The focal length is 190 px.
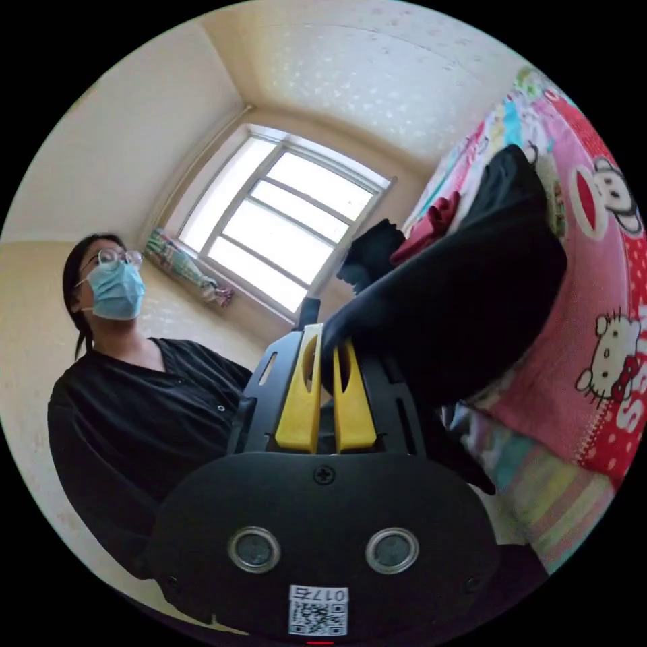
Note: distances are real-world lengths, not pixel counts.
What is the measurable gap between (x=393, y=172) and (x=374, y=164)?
19.2 cm

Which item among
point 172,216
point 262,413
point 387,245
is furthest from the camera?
point 172,216

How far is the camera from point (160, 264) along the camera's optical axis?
58.71 inches

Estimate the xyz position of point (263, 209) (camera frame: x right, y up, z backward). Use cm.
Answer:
(-64.2, 125.4, -166.5)

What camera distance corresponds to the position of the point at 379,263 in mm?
693

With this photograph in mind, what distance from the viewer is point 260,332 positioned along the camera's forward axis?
1.67 m

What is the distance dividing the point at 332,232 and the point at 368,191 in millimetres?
601

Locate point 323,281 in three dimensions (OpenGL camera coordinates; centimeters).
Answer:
(-1.7, 44.5, -165.6)

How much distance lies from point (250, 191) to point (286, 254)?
90.1 centimetres

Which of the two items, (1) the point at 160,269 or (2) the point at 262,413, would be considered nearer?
(2) the point at 262,413

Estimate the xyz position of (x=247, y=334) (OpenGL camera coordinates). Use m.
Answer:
(-0.701, -0.031, -1.626)

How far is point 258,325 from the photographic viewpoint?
165.6cm

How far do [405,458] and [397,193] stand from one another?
6.400ft

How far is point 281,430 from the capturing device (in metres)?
0.06

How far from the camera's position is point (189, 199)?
1520 mm

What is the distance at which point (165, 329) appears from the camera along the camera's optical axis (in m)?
0.95

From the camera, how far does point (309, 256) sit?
1.71 m

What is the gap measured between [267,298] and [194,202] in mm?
1593

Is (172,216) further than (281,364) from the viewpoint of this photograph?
Yes

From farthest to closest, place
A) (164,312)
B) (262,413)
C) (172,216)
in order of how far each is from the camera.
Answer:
(172,216) → (164,312) → (262,413)

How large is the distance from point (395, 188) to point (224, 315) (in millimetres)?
1977

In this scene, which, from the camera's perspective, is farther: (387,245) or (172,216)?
(172,216)

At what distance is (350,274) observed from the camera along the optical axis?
777mm
